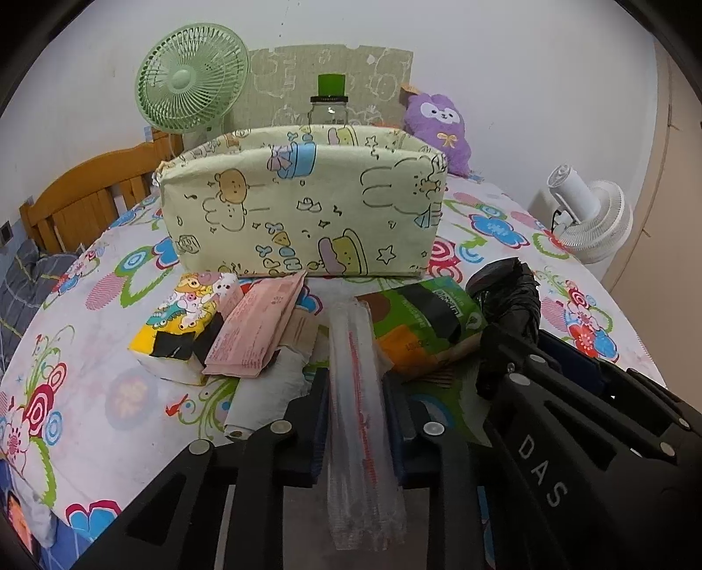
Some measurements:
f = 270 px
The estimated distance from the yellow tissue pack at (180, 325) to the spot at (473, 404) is 0.17 meters.
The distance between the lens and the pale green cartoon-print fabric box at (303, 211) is 0.16 meters.
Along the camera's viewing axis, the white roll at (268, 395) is 0.11 meters out.
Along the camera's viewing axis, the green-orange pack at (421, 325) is 0.13 meters out.
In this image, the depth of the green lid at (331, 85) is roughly 0.36 meters.
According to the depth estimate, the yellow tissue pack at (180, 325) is 0.13 meters from the camera.
